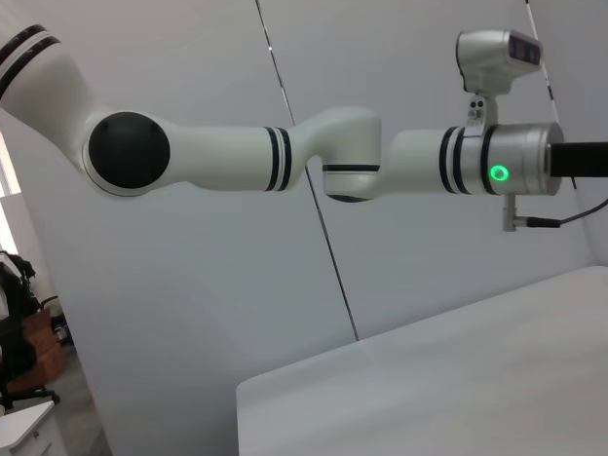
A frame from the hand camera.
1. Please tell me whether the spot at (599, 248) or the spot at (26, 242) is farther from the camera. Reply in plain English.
I think the spot at (26, 242).
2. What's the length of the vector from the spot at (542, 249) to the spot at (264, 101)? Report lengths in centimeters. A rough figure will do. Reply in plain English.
About 50 cm.
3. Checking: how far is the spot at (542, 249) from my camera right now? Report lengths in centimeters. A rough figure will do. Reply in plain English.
I'd say 95 cm.
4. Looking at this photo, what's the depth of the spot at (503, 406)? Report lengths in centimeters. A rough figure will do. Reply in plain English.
It's roughly 56 cm from the lens.
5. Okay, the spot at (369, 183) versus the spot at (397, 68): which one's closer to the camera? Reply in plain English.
That's the spot at (369, 183).
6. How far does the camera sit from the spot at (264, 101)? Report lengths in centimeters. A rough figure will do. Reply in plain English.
88 cm or so.
